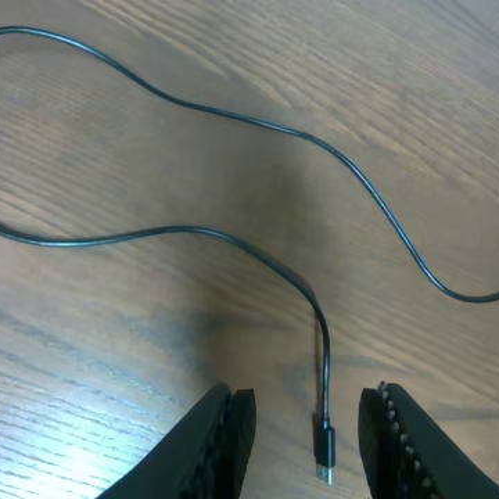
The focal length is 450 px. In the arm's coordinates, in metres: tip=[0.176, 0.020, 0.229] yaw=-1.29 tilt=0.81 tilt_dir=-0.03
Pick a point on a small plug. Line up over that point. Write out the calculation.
Small plug: at (325, 431)
Where the gripper would land: (199, 394)
Gap right in the picture: about 0.093 m
Gap up in the picture: about -0.026 m
Picture right, in the arm's axes = (cos(yaw), sin(yaw)) = (cos(-1.29), sin(-1.29)) = (0.277, -0.961)
Picture up, in the arm's axes = (-sin(yaw), cos(yaw)) = (0.961, 0.277)
Move = gap right * picture right + gap up * picture up = 0.093 * (0.277, -0.961) + (-0.026) * (0.961, 0.277) = (0.001, -0.097) m
New position = tip + move = (0.176, 0.020) + (0.001, -0.097) = (0.177, -0.077) m
Distance to move = sqrt(0.001^2 + (-0.097)^2) = 0.097 m
Already lined up (within 0.02 m)? 0.097 >= 0.02, so no
